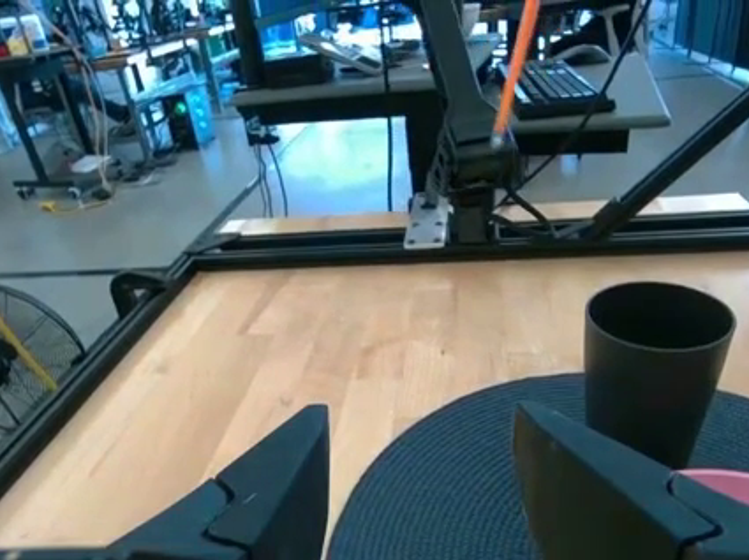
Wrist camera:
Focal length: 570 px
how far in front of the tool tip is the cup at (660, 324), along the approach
235 millimetres
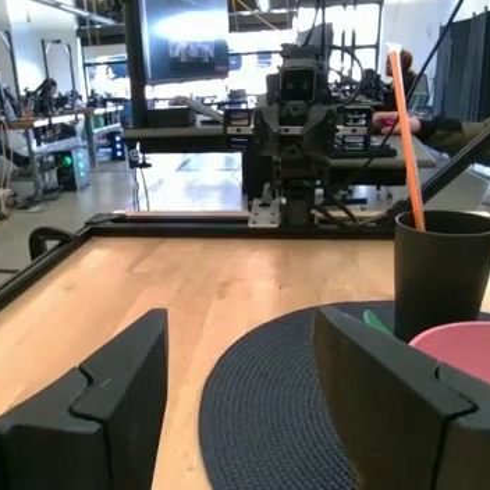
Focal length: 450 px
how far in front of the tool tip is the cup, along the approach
221 millimetres
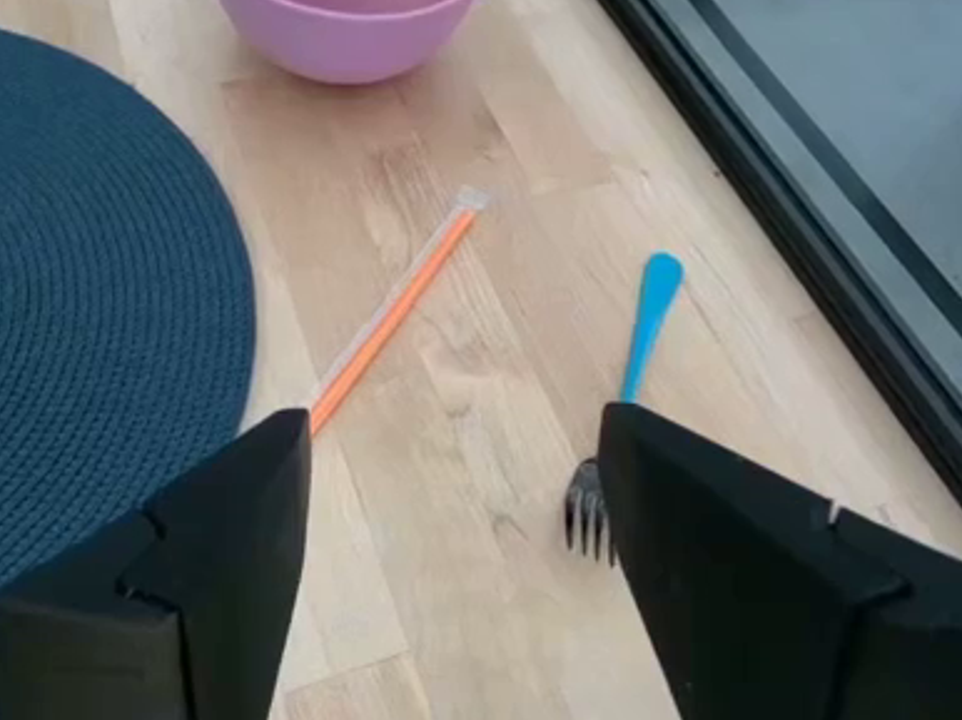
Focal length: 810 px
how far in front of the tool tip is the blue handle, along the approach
281 millimetres
